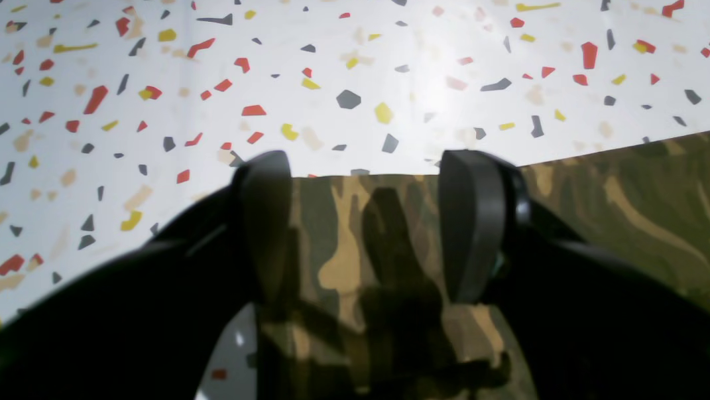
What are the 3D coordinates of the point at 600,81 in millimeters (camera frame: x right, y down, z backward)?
(142, -69, -201)

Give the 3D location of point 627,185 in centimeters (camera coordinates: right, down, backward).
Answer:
(13.3, -0.7, -16.8)

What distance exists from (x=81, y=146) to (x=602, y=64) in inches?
12.05

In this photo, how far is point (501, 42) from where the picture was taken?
0.711 feet

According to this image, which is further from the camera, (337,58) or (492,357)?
(337,58)

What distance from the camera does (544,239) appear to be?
7.1 cm

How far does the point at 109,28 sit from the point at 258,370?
0.240 metres

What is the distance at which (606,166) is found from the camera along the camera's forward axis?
173 millimetres

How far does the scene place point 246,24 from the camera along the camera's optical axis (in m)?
0.240

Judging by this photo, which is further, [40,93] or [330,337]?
[40,93]

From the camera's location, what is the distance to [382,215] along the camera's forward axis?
0.172 meters

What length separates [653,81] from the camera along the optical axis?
7.76 inches

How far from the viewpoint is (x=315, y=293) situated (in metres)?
0.160

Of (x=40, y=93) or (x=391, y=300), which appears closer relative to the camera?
(x=391, y=300)

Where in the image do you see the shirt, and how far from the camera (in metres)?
[672,218], 0.160 metres

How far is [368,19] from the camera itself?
0.232m

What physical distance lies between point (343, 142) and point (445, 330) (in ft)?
0.366

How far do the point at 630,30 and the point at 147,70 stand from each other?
300 mm
